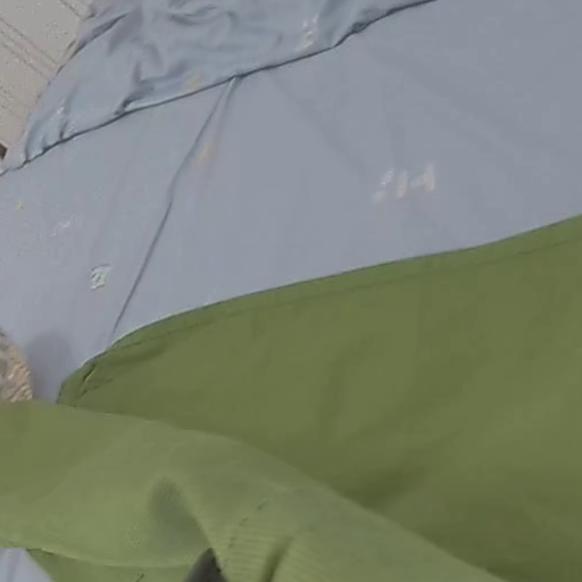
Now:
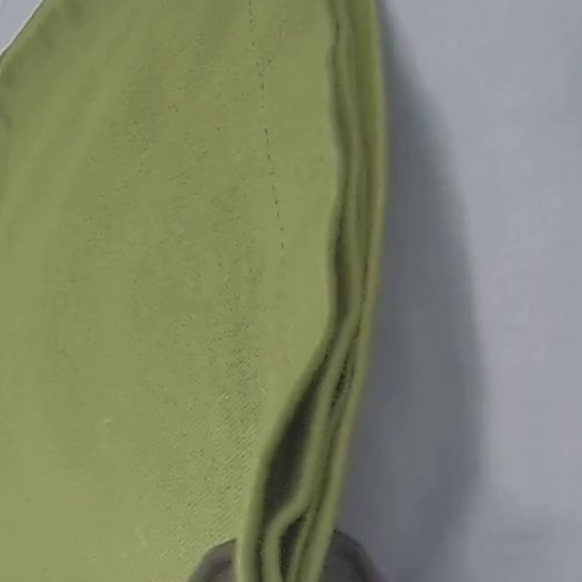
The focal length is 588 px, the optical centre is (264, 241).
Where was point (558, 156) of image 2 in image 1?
out of view
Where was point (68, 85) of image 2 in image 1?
[438, 344]
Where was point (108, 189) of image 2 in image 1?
[523, 457]
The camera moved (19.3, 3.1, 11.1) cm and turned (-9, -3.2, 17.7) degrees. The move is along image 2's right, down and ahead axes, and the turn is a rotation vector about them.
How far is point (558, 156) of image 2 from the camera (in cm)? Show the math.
Same point in image 1: out of view, so can't triangulate
Depth by eye ≈ 6.6 cm
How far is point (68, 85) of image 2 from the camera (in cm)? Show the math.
Same point in image 1: (438, 344)
Lens distortion: too large to triangulate
Depth by eye ≈ 20.7 cm
